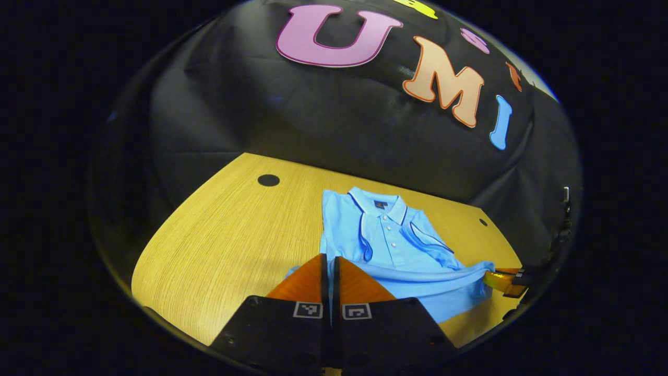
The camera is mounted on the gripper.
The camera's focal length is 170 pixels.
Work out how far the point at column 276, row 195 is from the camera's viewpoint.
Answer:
Approximately 335 millimeters
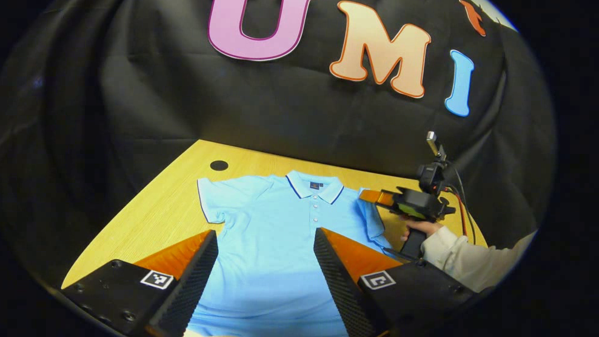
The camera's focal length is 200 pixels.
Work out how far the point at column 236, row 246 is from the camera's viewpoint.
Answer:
Approximately 318 millimeters
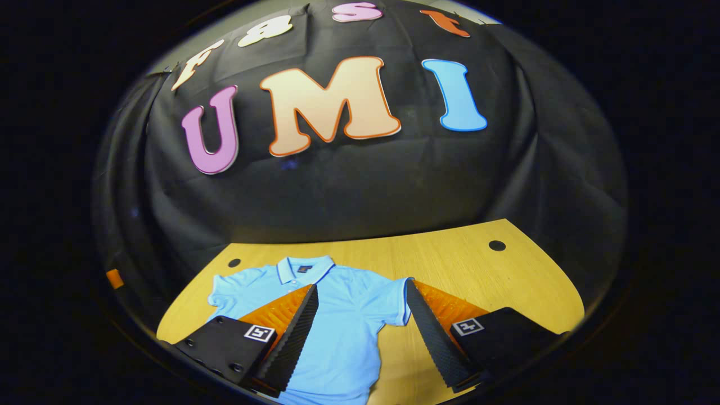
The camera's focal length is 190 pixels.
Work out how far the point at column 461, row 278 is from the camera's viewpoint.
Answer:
Approximately 318 millimeters
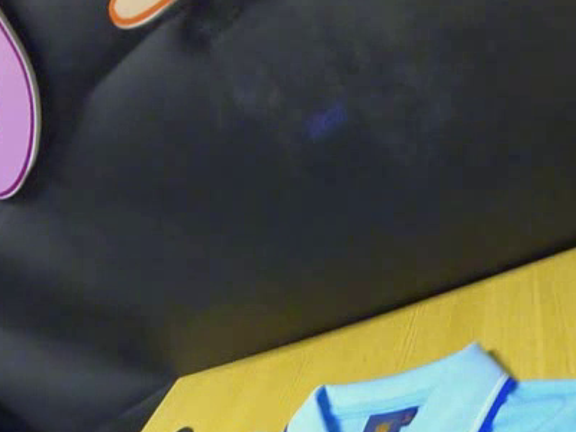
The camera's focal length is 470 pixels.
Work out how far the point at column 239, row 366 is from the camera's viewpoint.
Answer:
Approximately 479 millimeters
